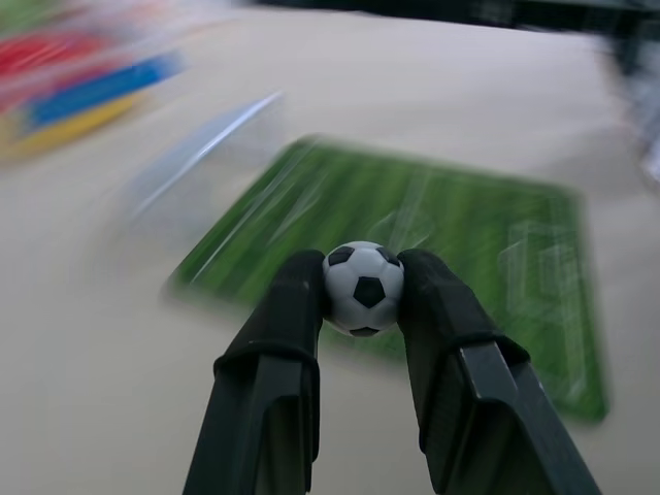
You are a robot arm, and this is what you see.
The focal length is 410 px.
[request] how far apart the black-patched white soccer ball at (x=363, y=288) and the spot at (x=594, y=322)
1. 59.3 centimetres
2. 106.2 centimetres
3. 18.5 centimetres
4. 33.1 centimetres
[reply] 3.
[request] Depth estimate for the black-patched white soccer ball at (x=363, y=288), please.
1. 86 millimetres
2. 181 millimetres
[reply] 1.
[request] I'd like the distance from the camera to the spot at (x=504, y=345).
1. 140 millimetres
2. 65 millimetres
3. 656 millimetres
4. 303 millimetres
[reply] 2.
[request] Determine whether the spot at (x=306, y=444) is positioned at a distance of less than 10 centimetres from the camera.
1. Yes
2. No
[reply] 1.
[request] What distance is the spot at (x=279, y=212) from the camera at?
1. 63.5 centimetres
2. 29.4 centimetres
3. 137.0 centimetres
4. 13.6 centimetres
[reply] 2.
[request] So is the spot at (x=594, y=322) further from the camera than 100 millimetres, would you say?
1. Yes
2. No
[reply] 1.
